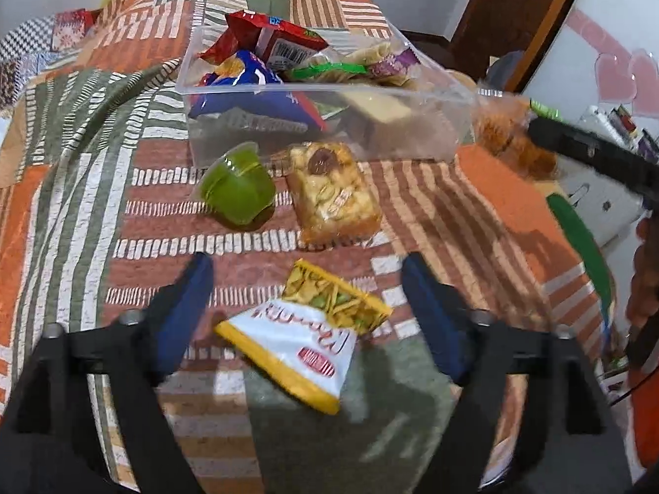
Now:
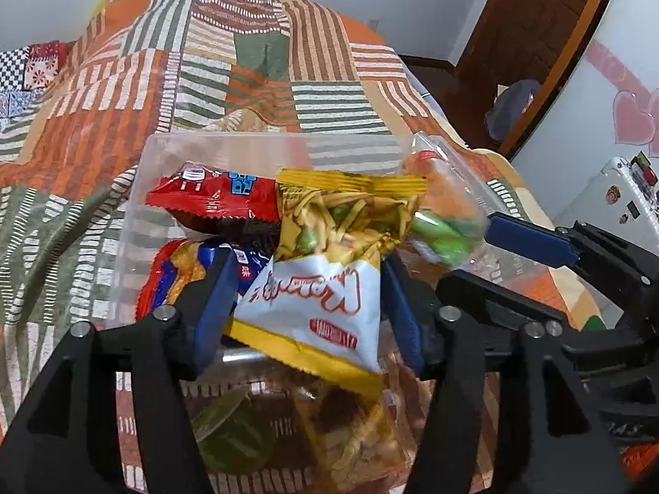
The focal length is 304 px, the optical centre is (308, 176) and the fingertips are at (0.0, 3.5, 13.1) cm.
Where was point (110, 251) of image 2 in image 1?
[160, 101]
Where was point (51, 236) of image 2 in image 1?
[115, 90]
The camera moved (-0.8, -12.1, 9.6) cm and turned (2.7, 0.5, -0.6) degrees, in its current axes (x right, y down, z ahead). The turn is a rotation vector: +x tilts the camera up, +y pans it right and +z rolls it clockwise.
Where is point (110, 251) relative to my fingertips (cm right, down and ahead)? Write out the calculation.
Same point in image 1: (160, 101)
Lens distortion: too large to triangulate
Depth ≈ 18.5 cm
Right of the camera ≈ -14.7 cm
Down from the camera ≈ 5.6 cm
Offset = (right, down, depth) - fingertips = (-14.7, 5.6, 18.5) - (0.0, 3.5, 13.1) = (-14.7, 2.1, 5.4) cm
Between the fingers? no
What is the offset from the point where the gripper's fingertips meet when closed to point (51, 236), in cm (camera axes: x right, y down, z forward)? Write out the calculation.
Same point in image 1: (115, 90)
Lens distortion: too large to triangulate
Depth ≈ 15.8 cm
Right of the camera ≈ -18.7 cm
Down from the camera ≈ 4.4 cm
Offset = (right, down, depth) - fingertips = (-18.7, 4.4, 15.8) - (0.0, 3.5, 13.1) = (-18.7, 0.9, 2.7) cm
Between the fingers? no
